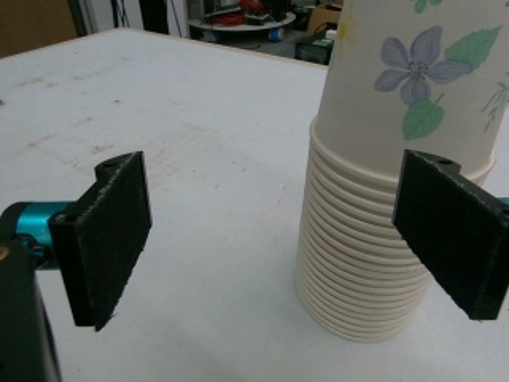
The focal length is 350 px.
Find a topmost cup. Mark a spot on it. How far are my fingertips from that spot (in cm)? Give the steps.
Where the fingertips would meet: pixel (272, 210), depth ≈ 11.2 cm
Topmost cup: pixel (427, 59), depth ≈ 10.0 cm
Ahead = object depth − fingertip depth = 10.0 − 11.2 = -1.2 cm
Right of the fingertips ≈ 4.4 cm
Down from the fingertips ≈ -4.5 cm
Total distance = √(ahead² + right² + down²) = √((-1.2)² + 4.4² + (-4.5)²) = 6.4 cm
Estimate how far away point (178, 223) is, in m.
0.258
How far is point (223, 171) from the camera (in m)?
0.310
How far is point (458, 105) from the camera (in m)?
0.105
